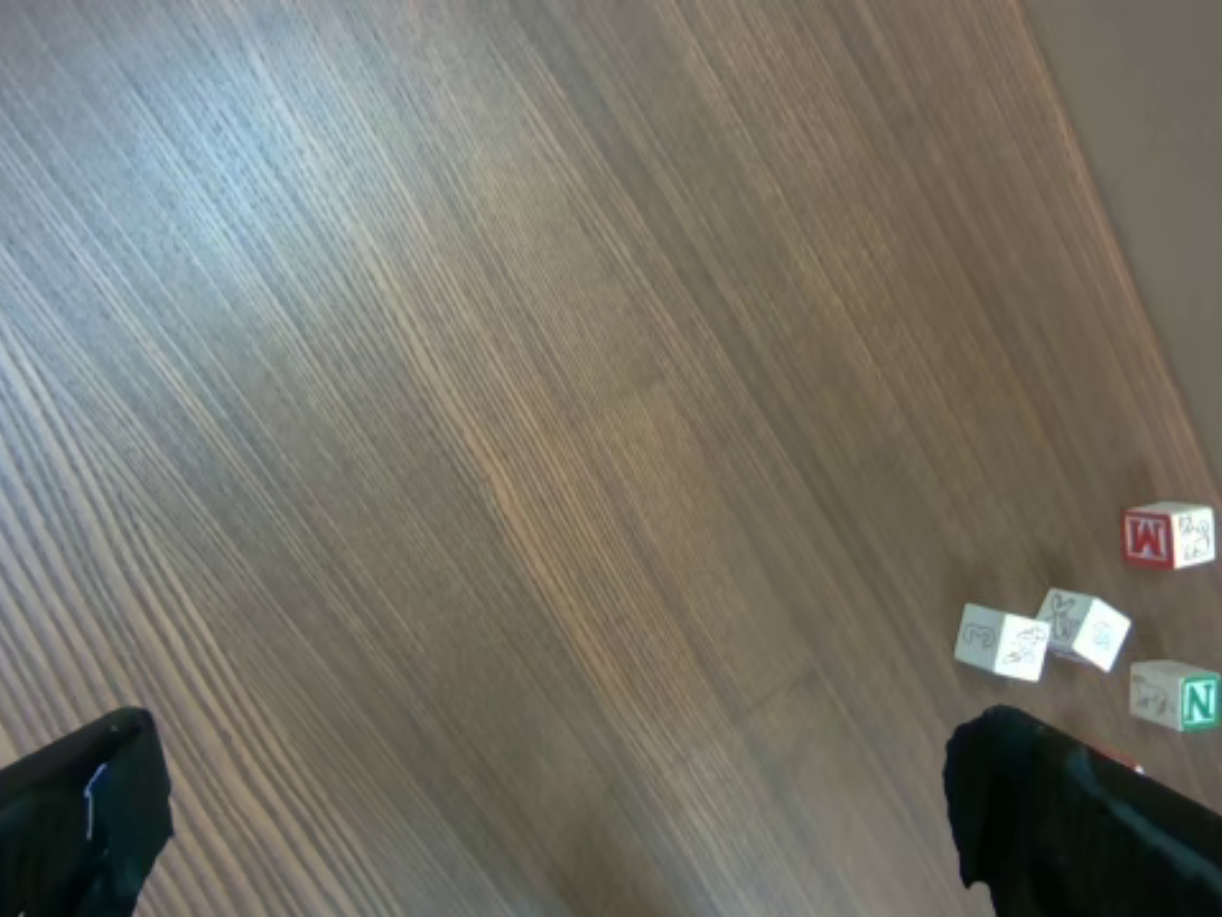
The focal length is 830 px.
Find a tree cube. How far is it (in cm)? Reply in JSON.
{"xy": [1167, 531], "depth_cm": 44.3}
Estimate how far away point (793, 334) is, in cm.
40.5
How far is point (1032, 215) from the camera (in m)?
0.448
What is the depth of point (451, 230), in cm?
35.5
